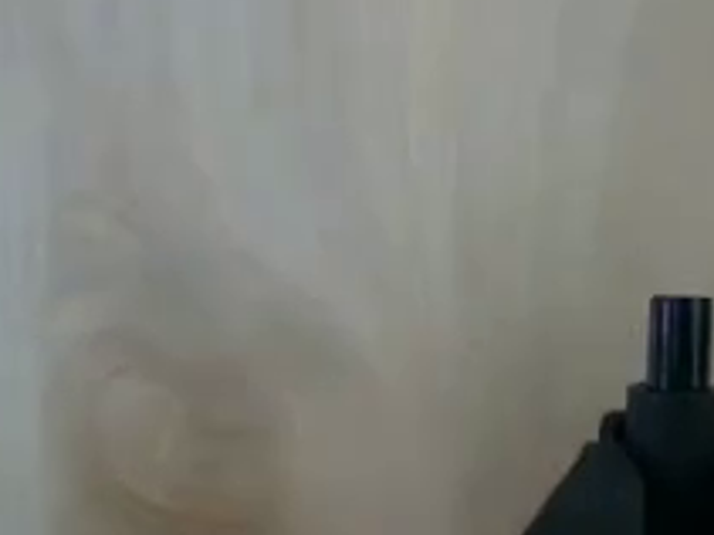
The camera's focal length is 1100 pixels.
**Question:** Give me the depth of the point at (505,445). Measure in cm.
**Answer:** 12.2

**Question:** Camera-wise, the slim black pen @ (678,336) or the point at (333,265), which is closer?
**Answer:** slim black pen @ (678,336)

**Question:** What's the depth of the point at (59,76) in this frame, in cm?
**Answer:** 13.1

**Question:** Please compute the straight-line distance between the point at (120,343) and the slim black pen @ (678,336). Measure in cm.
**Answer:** 6.3

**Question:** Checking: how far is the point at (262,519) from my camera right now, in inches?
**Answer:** 5.0

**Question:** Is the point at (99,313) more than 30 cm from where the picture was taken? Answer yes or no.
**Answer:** no

